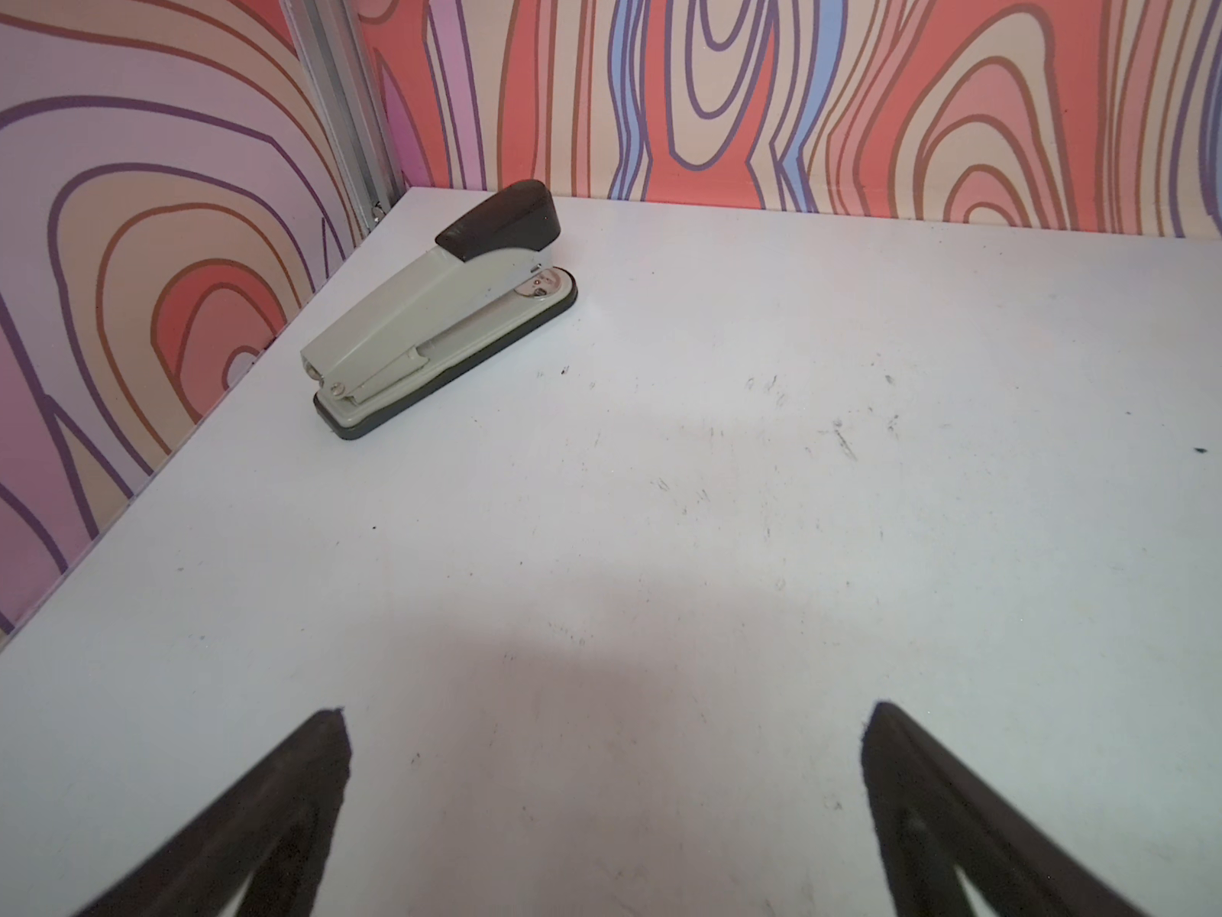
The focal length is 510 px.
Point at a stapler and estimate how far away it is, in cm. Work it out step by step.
Pixel: (485, 288)
Opposite edges: (319, 384), (559, 233)
Apparent size = sqrt((559 - 319)^2 + (384 - 233)^2) = 284 px
Physical size: about 14.1 cm
Distance = focal length * physical size / apparent size = 510 * 14.1 / 284 = 25.3 cm
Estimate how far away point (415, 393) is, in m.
0.255
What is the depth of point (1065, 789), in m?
0.149
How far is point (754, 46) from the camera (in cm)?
34.2
